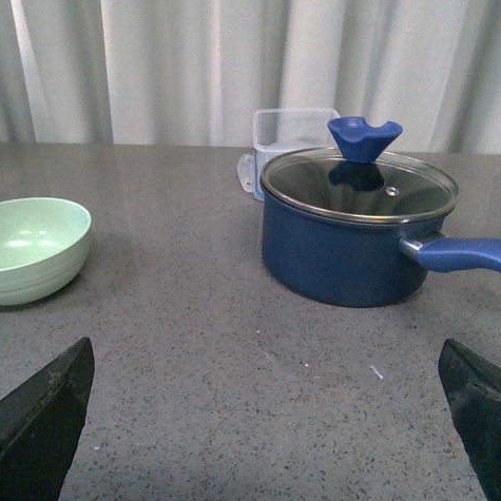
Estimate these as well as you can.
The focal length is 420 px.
Input: Distance between end-effector fingertips and the green bowl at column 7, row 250 (cm)?
Output: The fingertips are 38.5 centimeters from the green bowl.
